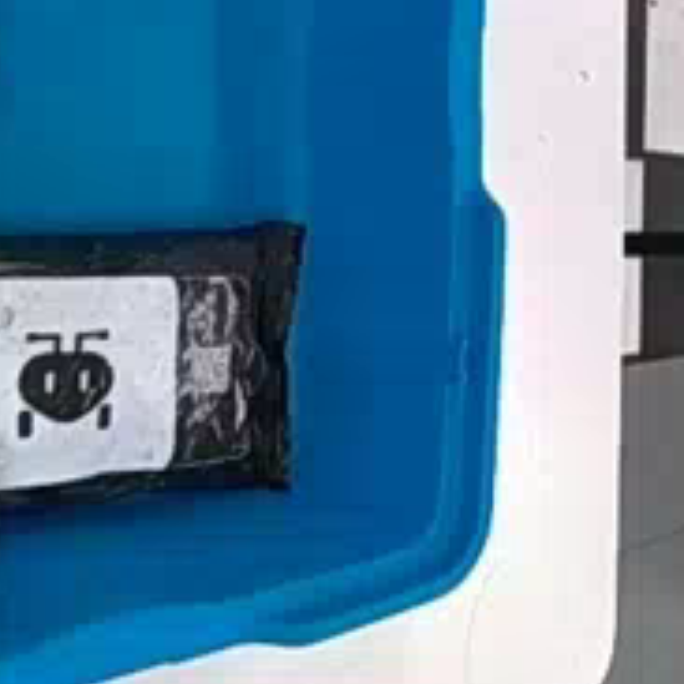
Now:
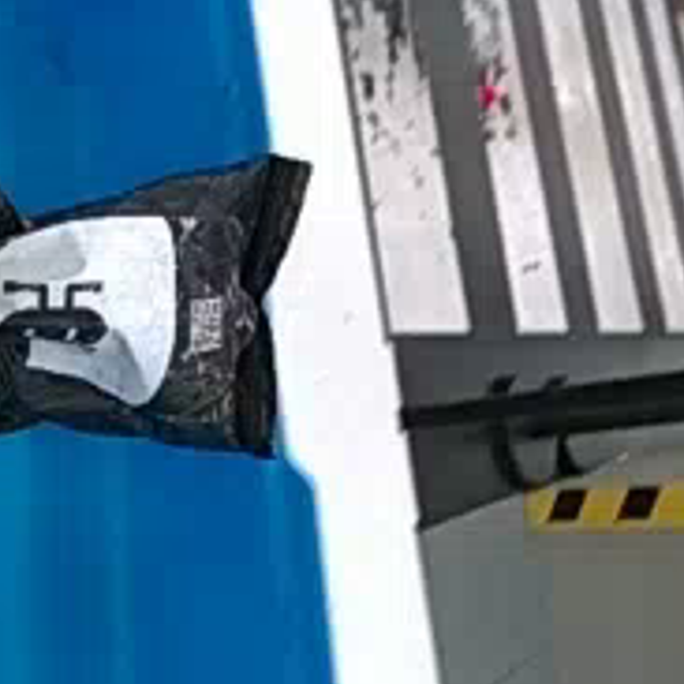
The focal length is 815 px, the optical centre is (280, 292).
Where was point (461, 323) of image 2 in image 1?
out of view
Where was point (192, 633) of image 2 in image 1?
[354, 351]
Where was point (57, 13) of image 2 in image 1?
out of view
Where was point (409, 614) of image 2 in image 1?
[597, 402]
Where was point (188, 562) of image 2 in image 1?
[359, 282]
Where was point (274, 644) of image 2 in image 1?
[434, 373]
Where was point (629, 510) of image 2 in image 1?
out of view
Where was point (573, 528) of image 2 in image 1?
out of view
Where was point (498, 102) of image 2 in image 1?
out of view
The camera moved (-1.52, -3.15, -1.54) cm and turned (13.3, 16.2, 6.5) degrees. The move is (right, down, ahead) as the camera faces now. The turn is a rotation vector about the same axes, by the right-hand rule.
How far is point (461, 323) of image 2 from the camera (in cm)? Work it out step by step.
Same point in image 1: out of view, so can't triangulate
Estimated depth ≈ 214.3 cm
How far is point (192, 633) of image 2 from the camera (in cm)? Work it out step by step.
Same point in image 1: (354, 351)
Lens distortion: small
Corrected for the turn = (354, 351) rotated by (-13.3, -16.2, -6.5) degrees = (137, 555)
Parallax in y = 555 - 633 = -78 px
Pixels from centre = 555 - 292 = 263 px
Depth = (focal length · move down - pixels from centre · move ahead) / parallax = (815 · (-3.15) - 263 · (-1.54)) / (-78) = (-2567.25 - (-405.02)) / (-78) = -2162.23 / (-78) = 27.7 cm
